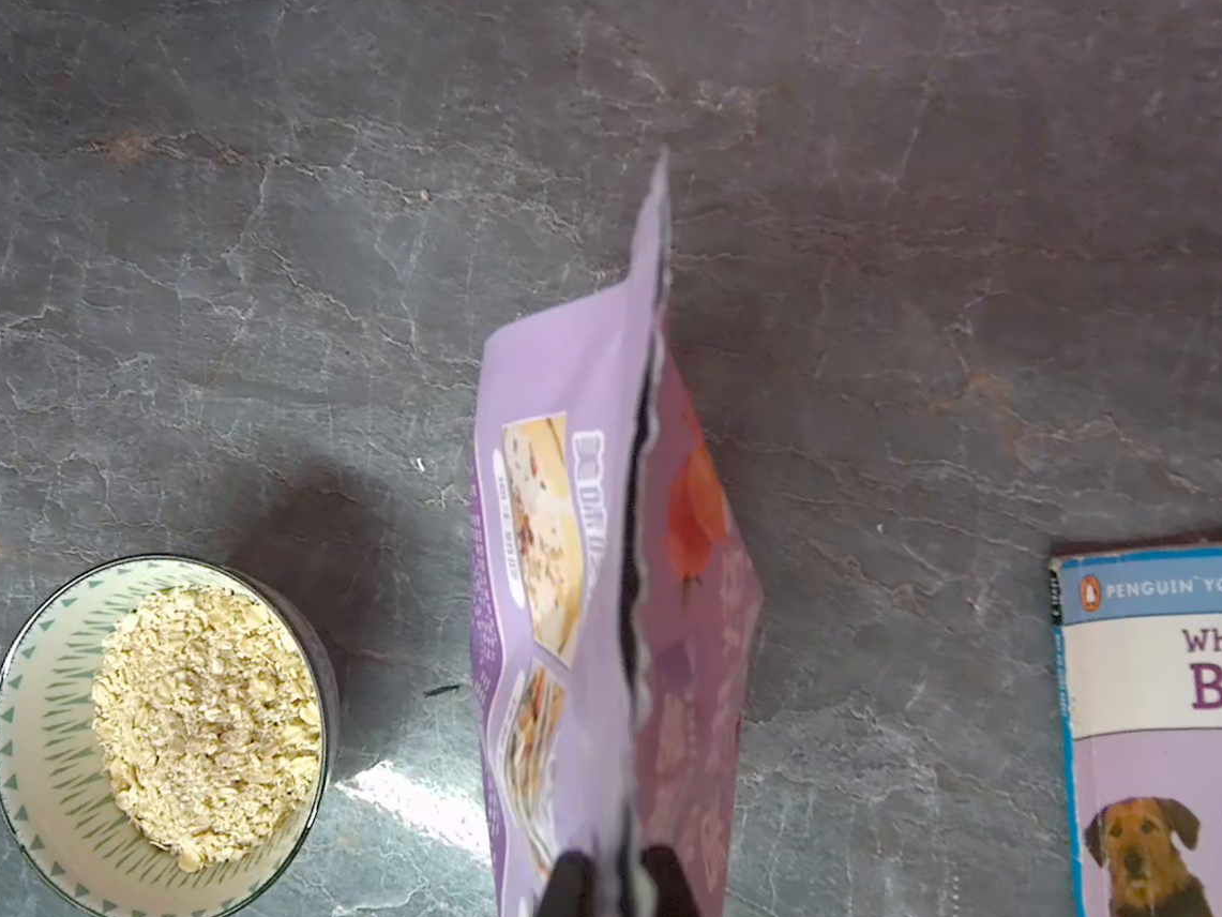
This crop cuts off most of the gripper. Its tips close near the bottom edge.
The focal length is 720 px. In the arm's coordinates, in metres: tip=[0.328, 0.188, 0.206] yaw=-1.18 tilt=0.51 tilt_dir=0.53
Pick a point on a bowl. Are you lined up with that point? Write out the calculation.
Bowl: pixel (115, 875)
Where the gripper would land: (611, 892)
Offset right in the picture: about -0.183 m
Offset up in the picture: about -0.072 m (measured in the arm's xy plane; from this camera angle, the point appears above the landing spot)
Picture right, in the arm's axes = (cos(yaw), sin(yaw)) = (cos(-1.18), sin(-1.18)) = (0.381, -0.925)
Picture up, in the arm's axes = (-sin(yaw), cos(yaw)) = (0.925, 0.381)
Move = offset right * picture right + offset up * picture up = -0.183 * (0.381, -0.925) + (-0.072) * (0.925, 0.381) = (-0.136, 0.142) m
New position = tip + move = (0.328, 0.188) + (-0.136, 0.142) = (0.192, 0.330) m
Distance to move = sqrt((-0.136)^2 + 0.142^2) = 0.197 m
Lined up (within 0.02 m)? 0.197 >= 0.02, so no
